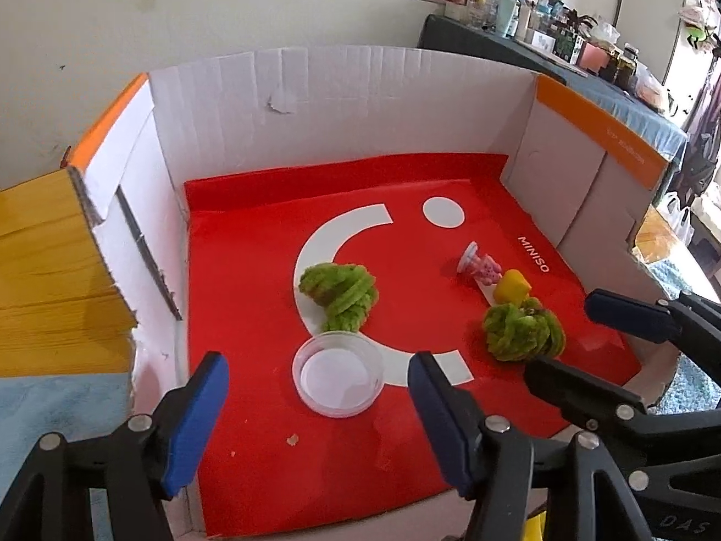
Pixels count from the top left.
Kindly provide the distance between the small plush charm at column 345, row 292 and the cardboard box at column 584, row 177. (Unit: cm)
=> 19.2
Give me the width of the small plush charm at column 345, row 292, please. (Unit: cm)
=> 3.4
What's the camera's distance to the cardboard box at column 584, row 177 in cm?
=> 17.7
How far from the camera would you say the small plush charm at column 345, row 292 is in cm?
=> 15.8
